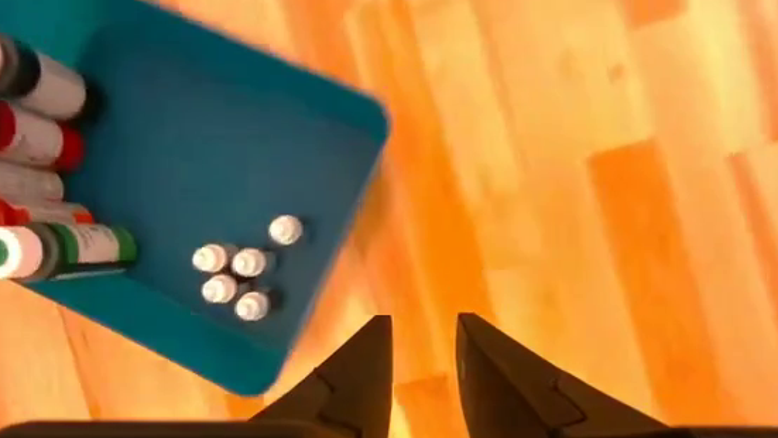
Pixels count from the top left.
**Question:** the move, not forward, that aims the claw at the teal tray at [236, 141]? Roughly is fine. Tell me briefly.
**Answer:** Roughly 12 cm to the left and 2 cm up.

**Question:** Please tell me the depth of the teal tray as seen from the camera. Roughly is fine. Tell me briefly.
**Answer:** Roughly 32 cm from the viewpoint.

